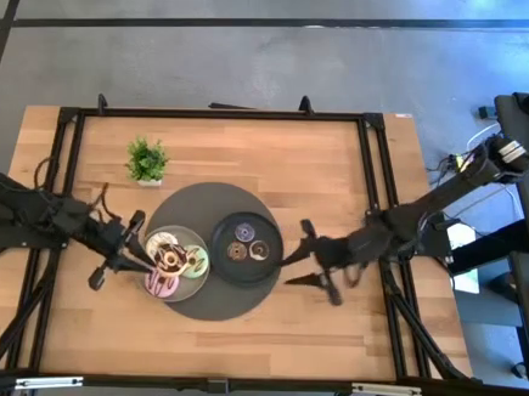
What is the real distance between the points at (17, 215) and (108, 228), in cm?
30.6
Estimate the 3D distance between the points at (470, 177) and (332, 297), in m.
0.34
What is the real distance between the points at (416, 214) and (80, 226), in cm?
64.2
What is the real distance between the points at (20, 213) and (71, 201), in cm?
24.0
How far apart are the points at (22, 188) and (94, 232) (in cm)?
16.8
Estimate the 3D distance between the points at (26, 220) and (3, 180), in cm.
15.6
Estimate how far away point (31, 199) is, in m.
0.78
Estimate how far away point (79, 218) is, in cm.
71.8
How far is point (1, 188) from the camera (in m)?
0.76
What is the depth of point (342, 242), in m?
0.78
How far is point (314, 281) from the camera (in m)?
0.77
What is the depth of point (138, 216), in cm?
81.8
